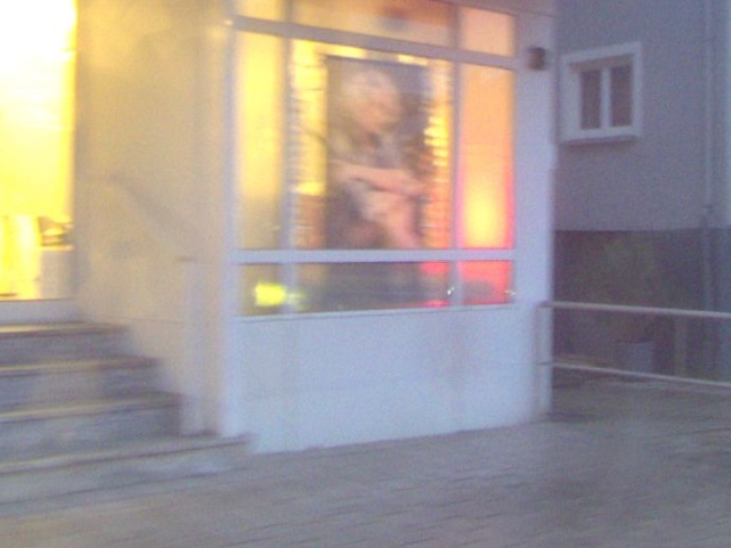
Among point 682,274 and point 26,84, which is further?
point 682,274

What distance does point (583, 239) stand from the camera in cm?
1546

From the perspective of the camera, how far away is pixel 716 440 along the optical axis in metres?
8.19

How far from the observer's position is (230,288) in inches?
248

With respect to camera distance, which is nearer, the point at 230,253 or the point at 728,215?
the point at 230,253

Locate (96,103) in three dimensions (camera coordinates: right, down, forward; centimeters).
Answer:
(-171, -104, 709)

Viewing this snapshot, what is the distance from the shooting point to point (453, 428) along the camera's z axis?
25.5ft

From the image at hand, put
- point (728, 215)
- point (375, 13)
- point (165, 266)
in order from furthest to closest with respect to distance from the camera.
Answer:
point (728, 215) > point (375, 13) > point (165, 266)

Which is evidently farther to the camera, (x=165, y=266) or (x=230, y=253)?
(x=165, y=266)

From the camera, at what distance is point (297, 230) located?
6.95 metres

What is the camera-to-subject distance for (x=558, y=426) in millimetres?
8323

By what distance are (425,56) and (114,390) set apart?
325 centimetres

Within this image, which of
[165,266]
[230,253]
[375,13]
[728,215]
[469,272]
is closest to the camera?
[230,253]

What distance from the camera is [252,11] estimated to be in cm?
665

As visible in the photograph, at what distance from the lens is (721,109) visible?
1320cm

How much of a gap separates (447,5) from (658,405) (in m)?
4.74

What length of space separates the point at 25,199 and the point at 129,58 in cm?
107

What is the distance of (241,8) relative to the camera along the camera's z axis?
629cm

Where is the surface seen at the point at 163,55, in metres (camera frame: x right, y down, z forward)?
(-1.21, -1.25, 6.66)

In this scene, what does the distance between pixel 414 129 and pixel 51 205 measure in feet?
9.90

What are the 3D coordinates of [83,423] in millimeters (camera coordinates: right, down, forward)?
(-1528, 774, 6064)

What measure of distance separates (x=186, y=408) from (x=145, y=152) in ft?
5.01

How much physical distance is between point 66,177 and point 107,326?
1.00 meters
